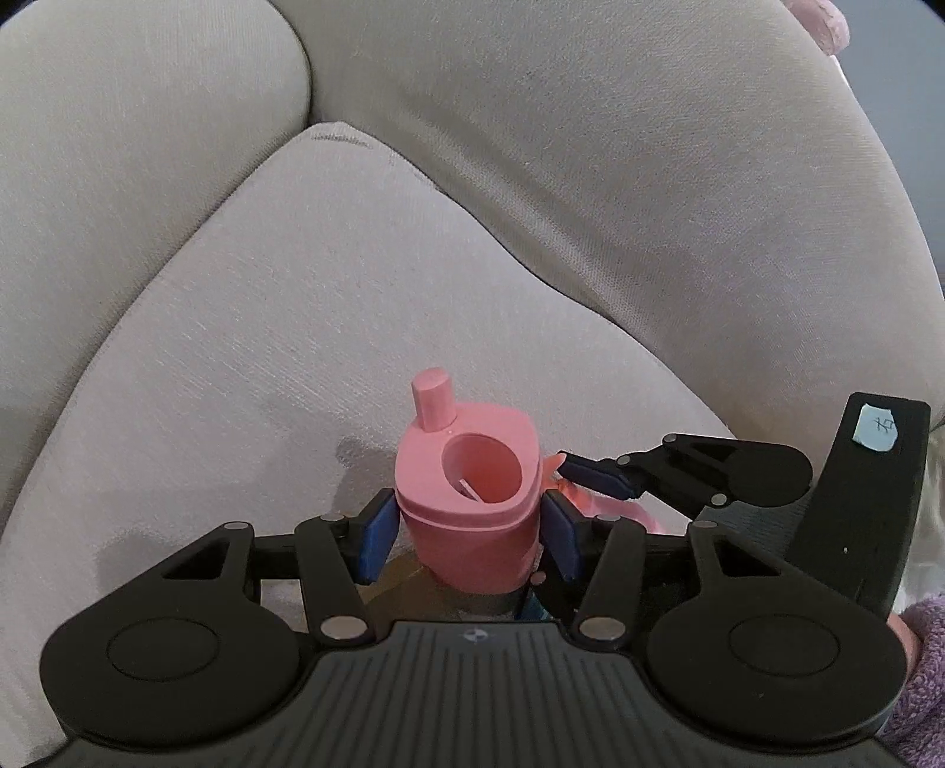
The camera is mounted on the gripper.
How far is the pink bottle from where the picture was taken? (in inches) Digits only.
4.9

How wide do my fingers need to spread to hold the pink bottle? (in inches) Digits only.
1.8

